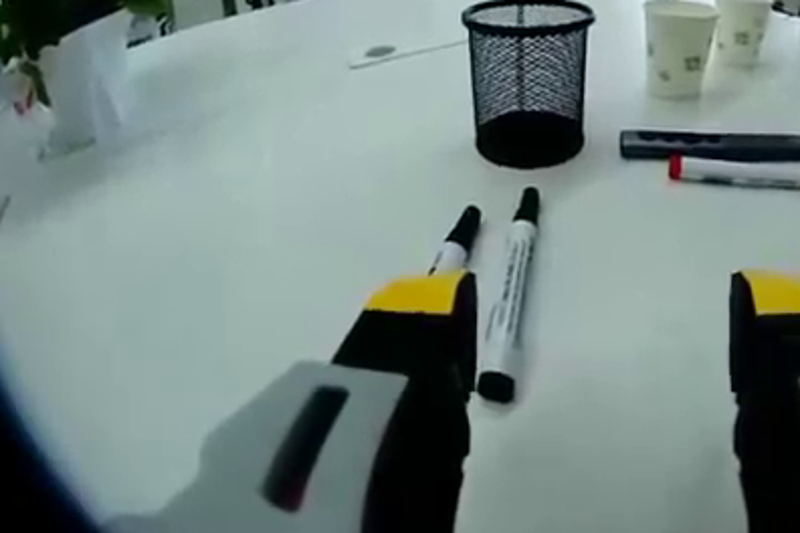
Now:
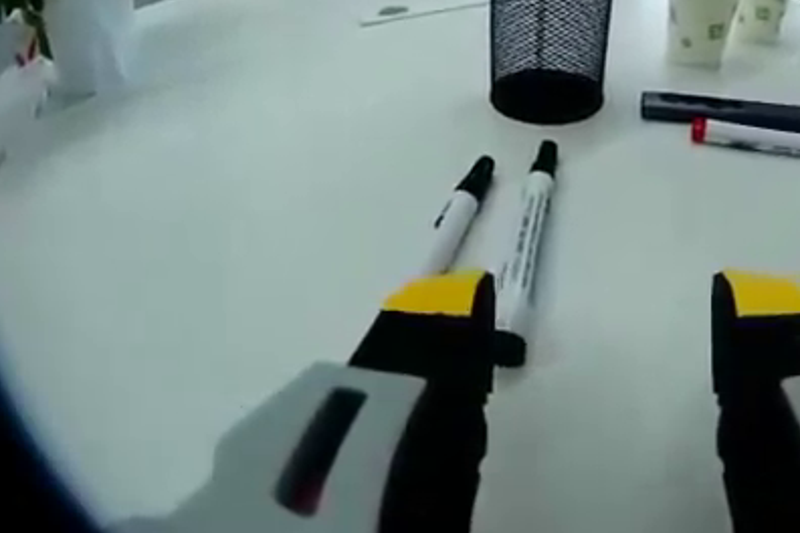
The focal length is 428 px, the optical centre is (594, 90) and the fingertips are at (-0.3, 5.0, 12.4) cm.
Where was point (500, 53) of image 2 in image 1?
[482, 101]
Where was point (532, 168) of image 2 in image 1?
[515, 217]
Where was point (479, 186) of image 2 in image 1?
[467, 236]
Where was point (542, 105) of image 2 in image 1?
[525, 149]
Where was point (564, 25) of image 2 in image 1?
[541, 71]
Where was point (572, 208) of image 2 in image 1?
[555, 253]
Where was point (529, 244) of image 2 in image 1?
[514, 291]
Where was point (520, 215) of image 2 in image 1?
[505, 264]
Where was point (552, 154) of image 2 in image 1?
[534, 201]
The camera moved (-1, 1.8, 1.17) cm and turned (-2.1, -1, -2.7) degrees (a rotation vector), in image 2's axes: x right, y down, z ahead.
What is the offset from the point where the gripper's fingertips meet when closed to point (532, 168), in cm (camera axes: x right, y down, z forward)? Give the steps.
In image 1: (515, 217)
Lens distortion: too large to triangulate
Depth by eye: about 21.9 cm
Right of the camera: about -3.3 cm
Down from the camera: about 4.1 cm
Offset = (right, down, depth) - fingertips = (-3.3, 4.1, 21.9) - (-0.3, 5.0, 12.4) = (-3.0, -0.9, 9.5) cm
If I closed now, would that point be between the fingertips? no
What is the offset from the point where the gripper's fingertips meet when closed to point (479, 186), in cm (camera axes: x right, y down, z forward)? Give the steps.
In image 1: (467, 236)
Lens distortion: too large to triangulate
Depth by eye: about 19.8 cm
Right of the camera: about -5.6 cm
Down from the camera: about 4.6 cm
Offset = (right, down, depth) - fingertips = (-5.6, 4.6, 19.8) - (-0.3, 5.0, 12.4) = (-5.3, -0.4, 7.4) cm
If I closed now, would that point be between the fingertips? no
